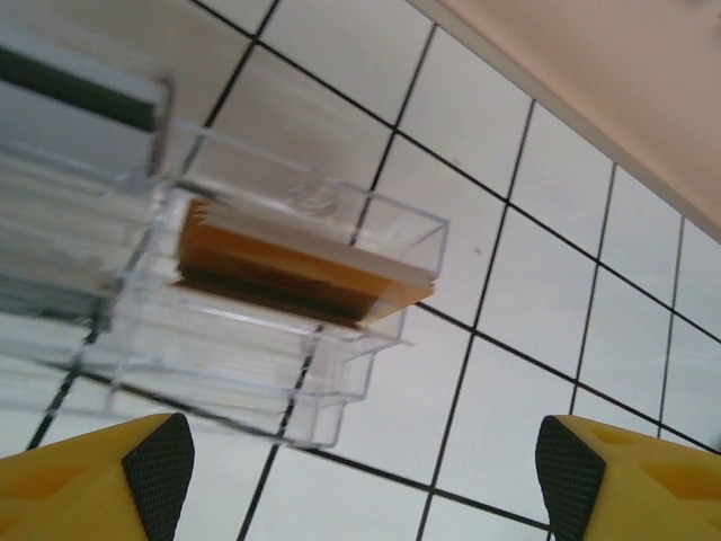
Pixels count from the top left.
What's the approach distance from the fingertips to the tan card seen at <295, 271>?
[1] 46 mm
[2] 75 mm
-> 2
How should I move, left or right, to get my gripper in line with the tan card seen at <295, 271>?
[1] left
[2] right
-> 1
